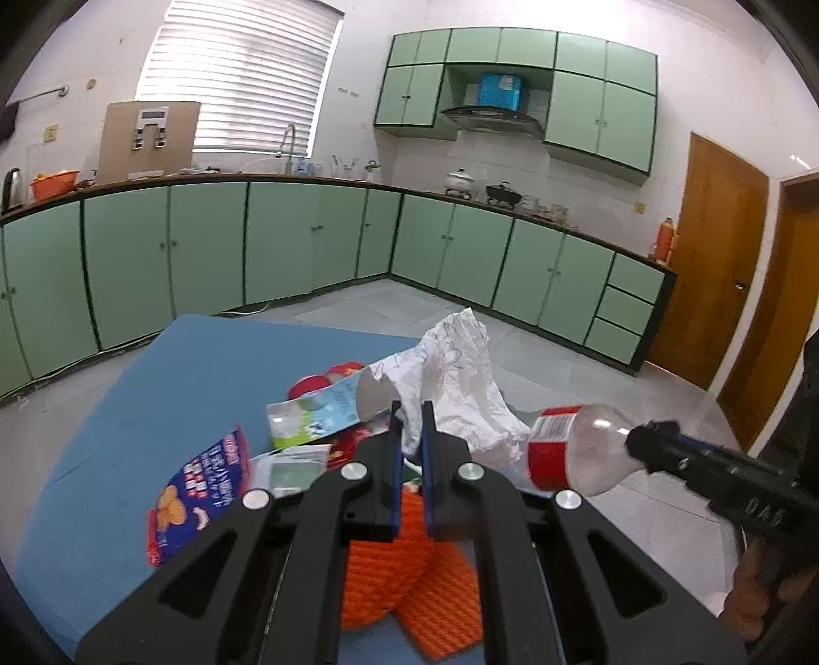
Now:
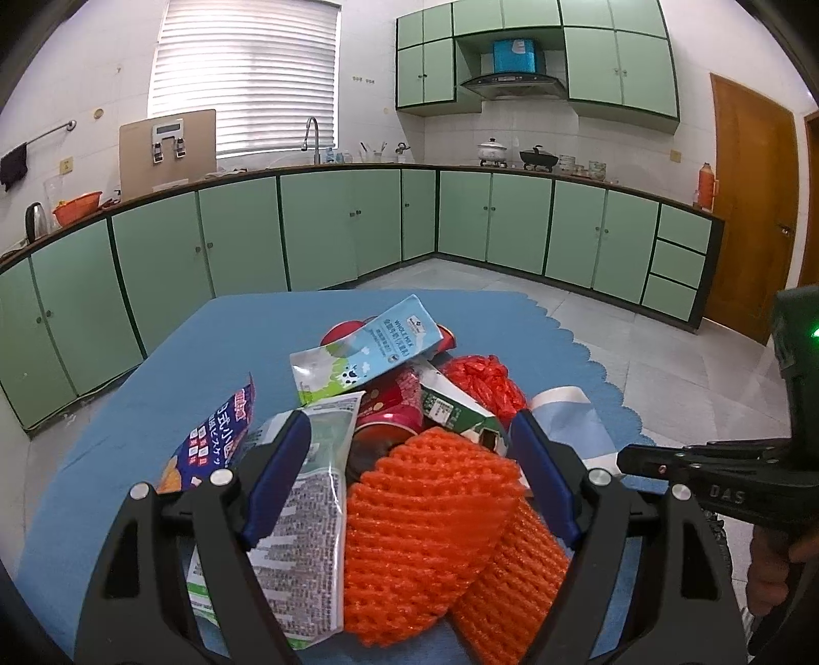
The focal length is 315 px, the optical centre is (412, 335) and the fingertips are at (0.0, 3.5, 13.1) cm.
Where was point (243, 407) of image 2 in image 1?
[236, 453]
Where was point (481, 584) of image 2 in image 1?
[421, 594]
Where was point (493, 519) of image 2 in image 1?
[425, 548]
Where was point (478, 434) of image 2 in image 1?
[416, 486]
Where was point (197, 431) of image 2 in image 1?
[192, 466]
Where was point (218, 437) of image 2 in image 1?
[214, 474]
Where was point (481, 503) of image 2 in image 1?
[417, 537]
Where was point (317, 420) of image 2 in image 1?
[295, 468]
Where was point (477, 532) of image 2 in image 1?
[414, 555]
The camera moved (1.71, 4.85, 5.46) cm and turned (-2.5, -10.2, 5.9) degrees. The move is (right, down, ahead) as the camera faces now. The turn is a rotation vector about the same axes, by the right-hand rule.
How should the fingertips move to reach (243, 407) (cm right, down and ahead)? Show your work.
In image 1: (236, 453)
Lens distortion: too large to triangulate
Depth ≈ 17.8 cm
Right of the camera ≈ -10.9 cm
Down from the camera ≈ 4.7 cm
Offset = (right, down, depth) - fingertips = (-10.9, 4.7, 17.8) - (0.0, 3.5, 13.1) = (-10.9, 1.2, 4.7) cm
Between the fingers? no
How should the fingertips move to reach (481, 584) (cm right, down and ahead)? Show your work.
In image 1: (421, 594)
Lens distortion: too large to triangulate
Depth ≈ 11.1 cm
Right of the camera ≈ 3.2 cm
Down from the camera ≈ 11.8 cm
Offset = (right, down, depth) - fingertips = (3.2, 11.8, 11.1) - (0.0, 3.5, 13.1) = (3.2, 8.3, -2.0) cm
Between the fingers? no
